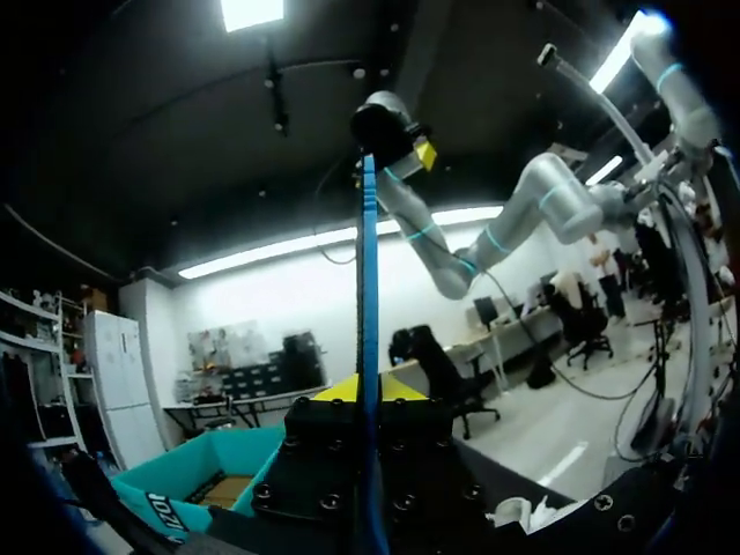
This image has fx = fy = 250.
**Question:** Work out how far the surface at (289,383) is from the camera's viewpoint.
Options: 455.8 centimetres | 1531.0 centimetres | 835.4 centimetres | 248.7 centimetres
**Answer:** 248.7 centimetres

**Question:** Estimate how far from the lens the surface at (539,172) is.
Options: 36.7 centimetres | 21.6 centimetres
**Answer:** 36.7 centimetres

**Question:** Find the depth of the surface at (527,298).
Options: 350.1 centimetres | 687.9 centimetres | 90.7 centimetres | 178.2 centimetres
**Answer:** 350.1 centimetres

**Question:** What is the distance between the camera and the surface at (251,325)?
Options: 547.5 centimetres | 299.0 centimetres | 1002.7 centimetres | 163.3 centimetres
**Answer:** 299.0 centimetres

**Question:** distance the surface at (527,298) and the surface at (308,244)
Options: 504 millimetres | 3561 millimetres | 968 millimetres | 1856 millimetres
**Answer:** 3561 millimetres

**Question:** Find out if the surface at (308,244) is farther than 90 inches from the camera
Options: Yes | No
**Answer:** Yes

